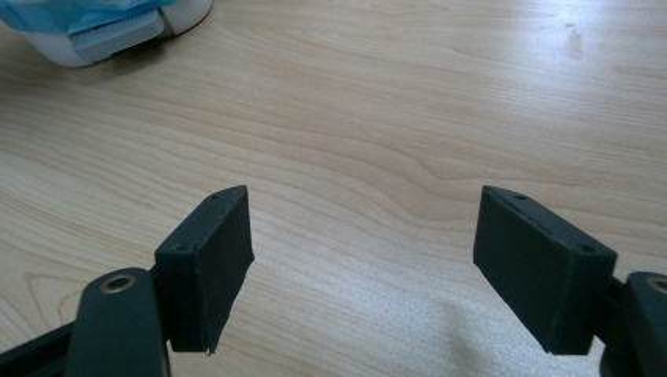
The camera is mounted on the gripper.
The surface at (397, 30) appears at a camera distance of 25 cm.
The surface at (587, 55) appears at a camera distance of 21 cm.
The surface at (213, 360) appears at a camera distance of 13 cm.
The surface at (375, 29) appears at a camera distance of 26 cm.
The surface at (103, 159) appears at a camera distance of 22 cm.
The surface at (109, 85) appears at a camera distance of 27 cm.
